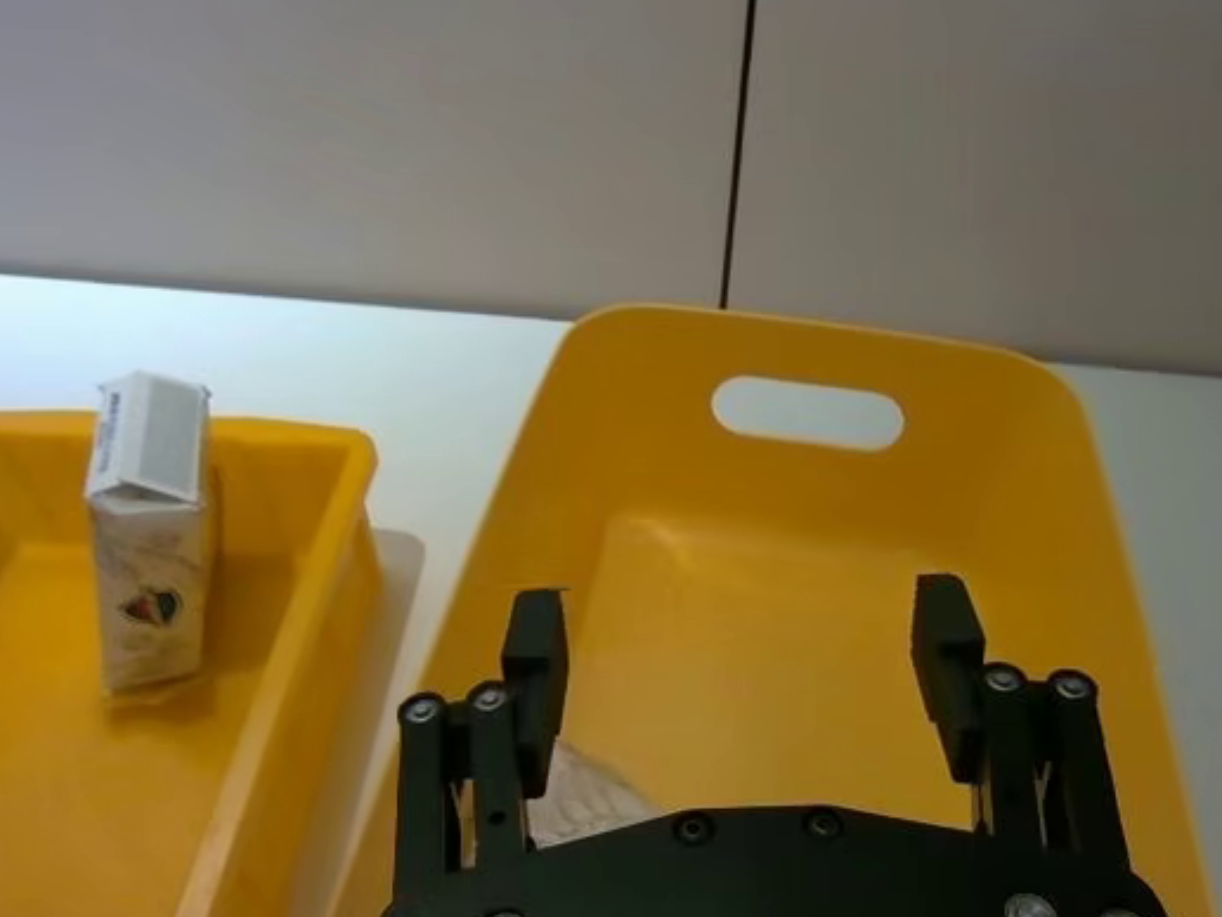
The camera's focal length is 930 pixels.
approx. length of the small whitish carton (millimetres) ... 118
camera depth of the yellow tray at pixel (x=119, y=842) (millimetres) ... 319
